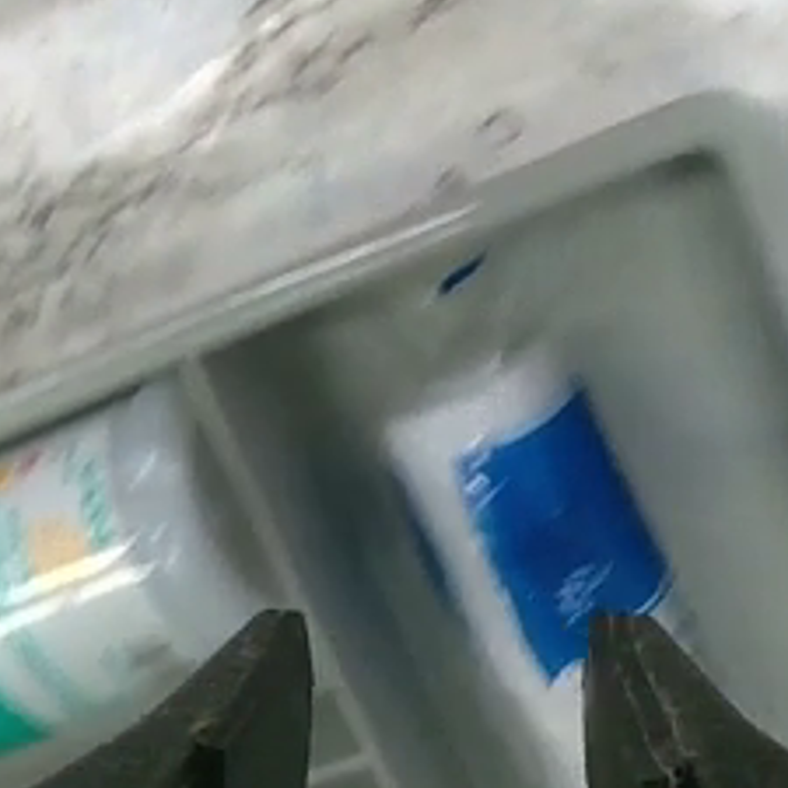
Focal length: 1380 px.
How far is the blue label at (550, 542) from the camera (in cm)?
21.0
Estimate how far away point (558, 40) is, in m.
0.21
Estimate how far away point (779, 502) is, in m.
0.23
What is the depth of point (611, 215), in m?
0.22
